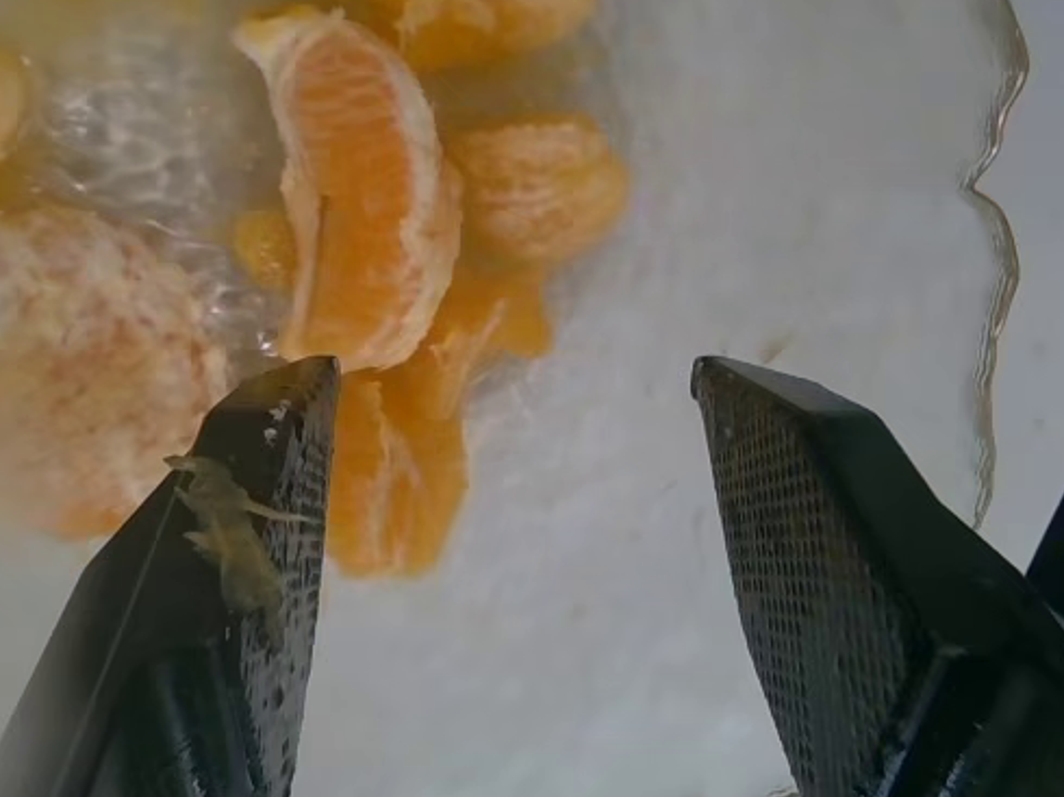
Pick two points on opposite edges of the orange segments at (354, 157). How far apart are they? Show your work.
Actual size ~ 5.3 cm
Opposite edges: (332, 11), (387, 365)
Size in pixels = sqrt((387 - 332)**2 + (365 - 11)**2) = 358 px
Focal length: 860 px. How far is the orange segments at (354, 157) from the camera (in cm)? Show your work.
Depth = focal length * actual size / size in pixels = 860 * 5.3 / 358 = 12.7 cm
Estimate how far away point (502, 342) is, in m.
0.14
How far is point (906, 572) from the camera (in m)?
0.06
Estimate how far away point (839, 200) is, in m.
0.17
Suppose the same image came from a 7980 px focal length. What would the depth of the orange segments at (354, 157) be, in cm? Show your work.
Depth = focal length * actual size / size in pixels = 7980 * 5.3 / 358 = 118.1 cm
